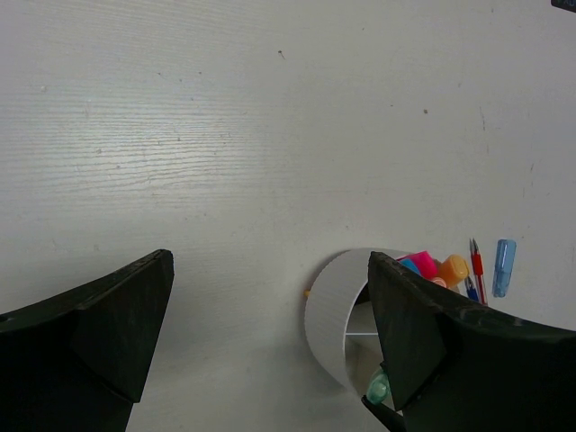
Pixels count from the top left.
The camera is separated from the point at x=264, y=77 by 35.7 cm.
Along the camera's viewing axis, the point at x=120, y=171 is 30.6 cm out.
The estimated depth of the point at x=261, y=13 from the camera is 35.4 cm.
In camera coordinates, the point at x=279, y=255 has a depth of 37.3 cm.
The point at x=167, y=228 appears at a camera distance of 32.5 cm.
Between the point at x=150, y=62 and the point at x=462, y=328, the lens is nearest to the point at x=462, y=328.
